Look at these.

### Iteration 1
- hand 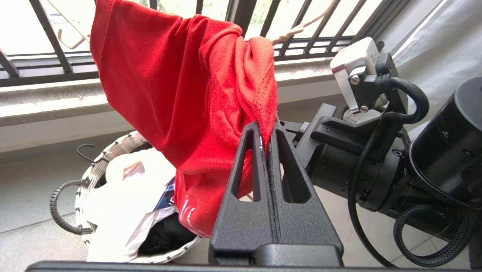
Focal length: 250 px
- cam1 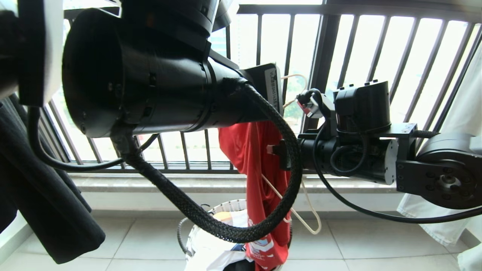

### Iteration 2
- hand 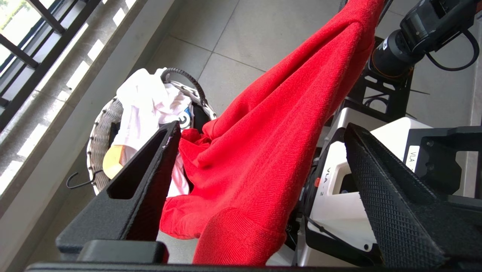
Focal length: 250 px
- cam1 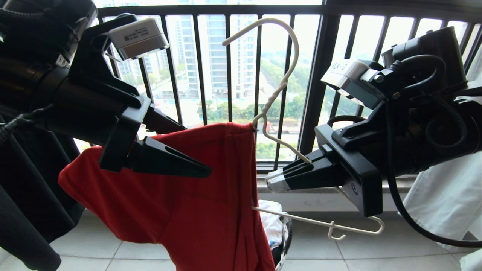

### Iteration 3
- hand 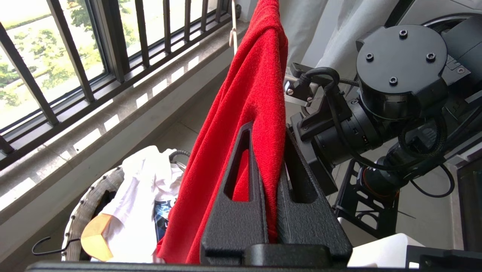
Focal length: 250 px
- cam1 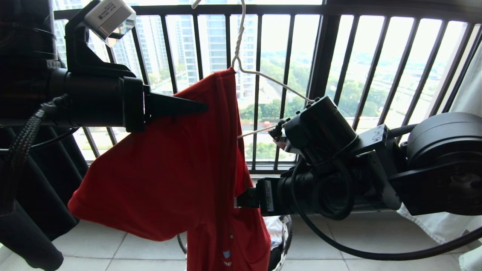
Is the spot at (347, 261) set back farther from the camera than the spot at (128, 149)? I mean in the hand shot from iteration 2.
nope
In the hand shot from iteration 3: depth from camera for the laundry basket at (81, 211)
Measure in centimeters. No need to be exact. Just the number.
62
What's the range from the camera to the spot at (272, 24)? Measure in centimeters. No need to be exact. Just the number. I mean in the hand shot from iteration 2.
121
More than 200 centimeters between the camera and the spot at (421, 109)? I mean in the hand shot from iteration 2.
nope
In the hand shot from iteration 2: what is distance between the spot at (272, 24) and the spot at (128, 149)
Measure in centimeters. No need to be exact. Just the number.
93
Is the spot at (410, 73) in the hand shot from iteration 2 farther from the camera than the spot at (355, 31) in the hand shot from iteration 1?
nope
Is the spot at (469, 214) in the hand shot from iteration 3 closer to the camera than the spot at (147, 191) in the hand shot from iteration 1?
nope
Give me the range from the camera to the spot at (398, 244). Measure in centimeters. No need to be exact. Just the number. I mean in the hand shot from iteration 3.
34
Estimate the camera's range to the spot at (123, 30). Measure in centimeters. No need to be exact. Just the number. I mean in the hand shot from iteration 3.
87
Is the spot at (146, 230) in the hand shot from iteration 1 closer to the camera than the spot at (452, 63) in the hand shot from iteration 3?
nope
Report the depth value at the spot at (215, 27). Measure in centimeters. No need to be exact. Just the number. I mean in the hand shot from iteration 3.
131
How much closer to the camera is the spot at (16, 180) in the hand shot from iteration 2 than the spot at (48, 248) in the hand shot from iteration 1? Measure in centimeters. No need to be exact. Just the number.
13
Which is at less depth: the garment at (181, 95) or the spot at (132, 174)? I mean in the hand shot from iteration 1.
garment at (181, 95)
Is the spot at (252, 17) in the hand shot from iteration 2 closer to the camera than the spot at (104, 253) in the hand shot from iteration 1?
nope
